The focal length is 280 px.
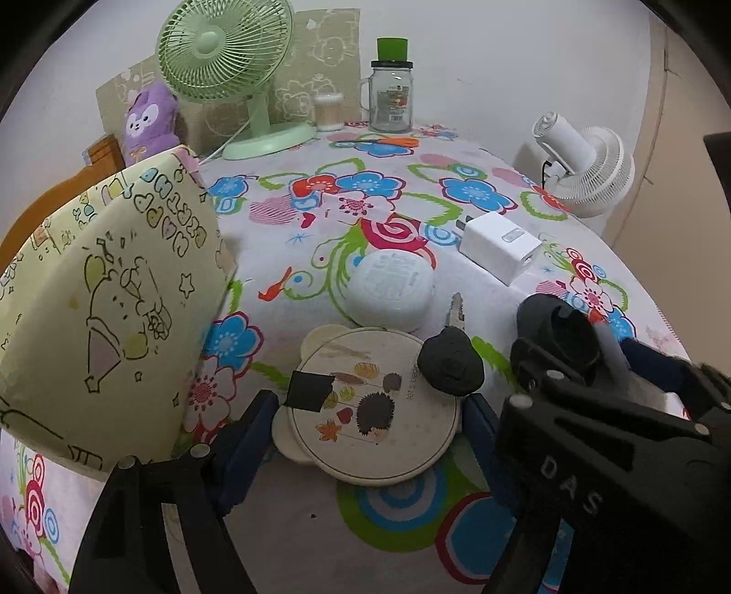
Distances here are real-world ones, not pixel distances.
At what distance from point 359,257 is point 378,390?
101 mm

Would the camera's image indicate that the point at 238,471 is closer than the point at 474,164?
Yes

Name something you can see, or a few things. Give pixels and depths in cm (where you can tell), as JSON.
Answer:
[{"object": "yellow printed bag", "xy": [100, 292]}, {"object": "black key fob", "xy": [452, 368], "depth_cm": 11.3}]

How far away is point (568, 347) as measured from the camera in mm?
123

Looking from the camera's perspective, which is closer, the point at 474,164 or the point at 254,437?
the point at 254,437

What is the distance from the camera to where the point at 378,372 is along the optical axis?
0.121 m

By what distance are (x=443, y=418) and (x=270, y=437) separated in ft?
0.233

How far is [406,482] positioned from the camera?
0.099 meters

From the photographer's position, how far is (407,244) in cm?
19.3

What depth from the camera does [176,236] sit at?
4.21 inches

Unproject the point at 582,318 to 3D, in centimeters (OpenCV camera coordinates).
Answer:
(12.3, -0.1, 12.7)

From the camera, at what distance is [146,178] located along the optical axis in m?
0.081

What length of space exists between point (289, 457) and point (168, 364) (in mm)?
68

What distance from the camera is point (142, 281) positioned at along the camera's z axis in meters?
0.085

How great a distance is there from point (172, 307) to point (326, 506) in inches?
4.31

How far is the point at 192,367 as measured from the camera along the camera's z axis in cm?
12.3

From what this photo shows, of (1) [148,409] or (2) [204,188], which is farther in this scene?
(2) [204,188]

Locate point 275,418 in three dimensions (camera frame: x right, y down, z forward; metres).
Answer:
(-0.038, 0.041, 0.106)
